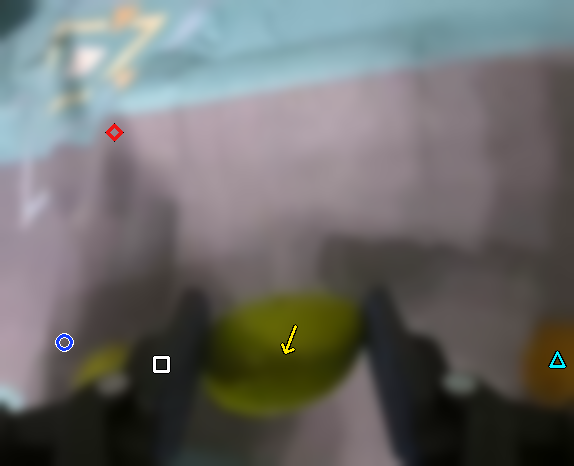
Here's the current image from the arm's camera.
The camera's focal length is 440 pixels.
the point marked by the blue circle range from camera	191mm
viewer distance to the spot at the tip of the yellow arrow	104mm
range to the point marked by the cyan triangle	116mm
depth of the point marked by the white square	88mm
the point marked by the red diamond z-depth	215mm
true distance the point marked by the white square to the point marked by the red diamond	164mm
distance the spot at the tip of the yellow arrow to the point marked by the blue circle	141mm
